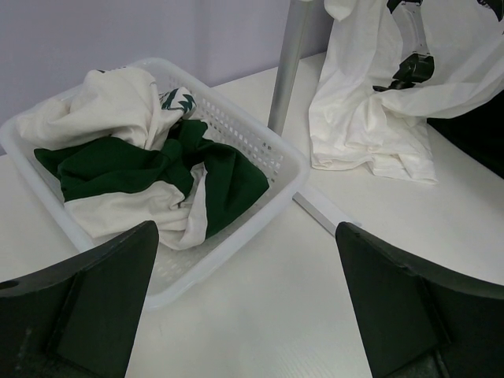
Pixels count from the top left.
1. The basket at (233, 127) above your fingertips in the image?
Yes.
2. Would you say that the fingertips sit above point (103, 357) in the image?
Yes.
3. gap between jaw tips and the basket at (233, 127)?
Approximately 31.6 centimetres.
